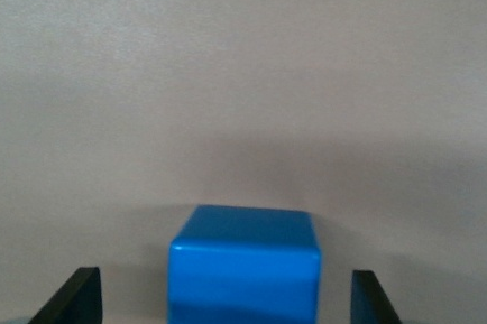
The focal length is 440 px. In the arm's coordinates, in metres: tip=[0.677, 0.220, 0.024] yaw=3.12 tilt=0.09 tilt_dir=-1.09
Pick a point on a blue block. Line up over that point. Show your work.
Blue block: pixel (242, 294)
Going straight down, the gripper lands at: (231, 281)
Gap right in the image: about 0.006 m
Gap up in the image: about 0.004 m
Image right, in the arm's axes = (cos(yaw), sin(yaw)) = (cos(3.12), sin(3.12)) = (-1.000, 0.022)
Image up, in the arm's axes = (-sin(yaw), cos(yaw)) = (-0.022, -1.000)
Move = gap right * image right + gap up * image up = 0.006 * (-1.000, 0.022) + 0.004 * (-0.022, -1.000) = (-0.006, -0.004) m
Goal = tip + move = (0.677, 0.220) + (-0.006, -0.004) = (0.671, 0.216) m
Length of the move = sqrt((-0.006)^2 + (-0.004)^2) = 0.007 m
Lined up before moving (within 0.02 m)? 0.007 < 0.02, so yes
